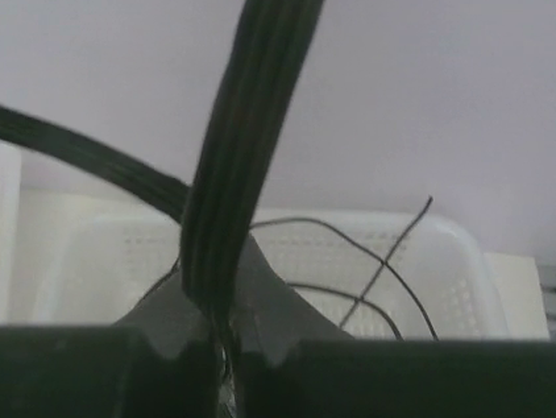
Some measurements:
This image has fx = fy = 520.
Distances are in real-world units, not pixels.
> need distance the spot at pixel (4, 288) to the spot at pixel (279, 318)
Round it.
Roughly 37 centimeters.
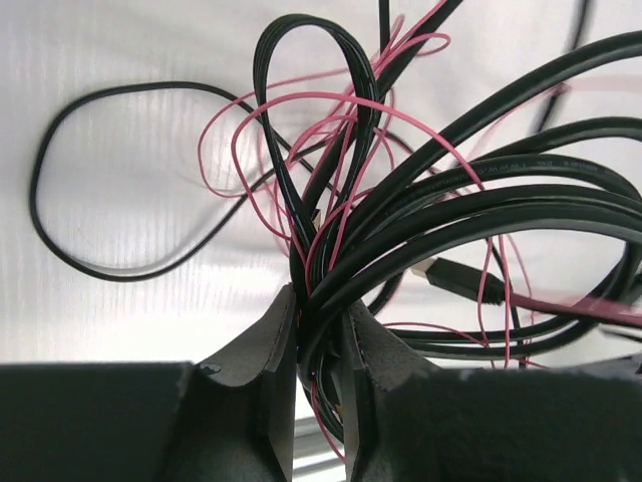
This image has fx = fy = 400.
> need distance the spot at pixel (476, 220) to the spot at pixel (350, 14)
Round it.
Roughly 17 centimeters.
